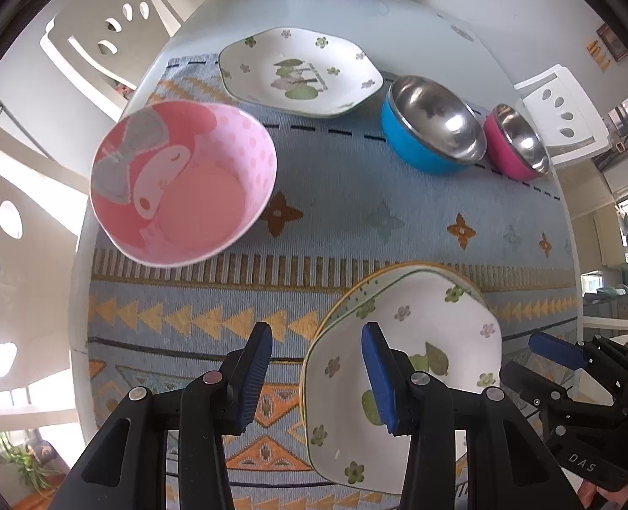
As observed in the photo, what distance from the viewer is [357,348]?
179 mm

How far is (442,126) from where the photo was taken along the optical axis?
9.48 inches

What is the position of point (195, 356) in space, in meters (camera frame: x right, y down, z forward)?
(-0.096, 0.081, 0.181)

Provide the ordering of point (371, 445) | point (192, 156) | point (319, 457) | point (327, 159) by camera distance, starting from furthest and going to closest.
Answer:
point (327, 159) > point (192, 156) > point (371, 445) > point (319, 457)

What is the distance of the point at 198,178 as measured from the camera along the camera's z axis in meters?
0.21

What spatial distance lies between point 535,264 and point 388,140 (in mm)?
272

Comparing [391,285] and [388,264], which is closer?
[391,285]

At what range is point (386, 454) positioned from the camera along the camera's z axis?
0.545 ft

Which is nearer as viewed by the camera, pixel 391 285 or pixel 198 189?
pixel 391 285

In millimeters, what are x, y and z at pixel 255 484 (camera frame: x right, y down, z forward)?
(-53, 203, 159)

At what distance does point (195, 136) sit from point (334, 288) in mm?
178

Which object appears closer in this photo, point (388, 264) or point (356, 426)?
point (356, 426)

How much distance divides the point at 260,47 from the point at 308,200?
0.24m

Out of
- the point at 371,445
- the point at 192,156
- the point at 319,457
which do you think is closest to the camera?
the point at 319,457

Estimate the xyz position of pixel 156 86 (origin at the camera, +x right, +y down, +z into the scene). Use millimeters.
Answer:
(-201, -219, 234)

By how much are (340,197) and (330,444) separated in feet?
0.68

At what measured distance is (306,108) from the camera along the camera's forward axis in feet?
0.82

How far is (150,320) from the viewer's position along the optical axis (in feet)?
0.59

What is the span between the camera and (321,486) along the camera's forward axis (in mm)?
167

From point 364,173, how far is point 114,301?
26.5 cm

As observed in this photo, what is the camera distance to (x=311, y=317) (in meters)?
0.20

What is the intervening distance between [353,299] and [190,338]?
0.434ft

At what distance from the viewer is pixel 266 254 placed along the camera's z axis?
0.21 metres
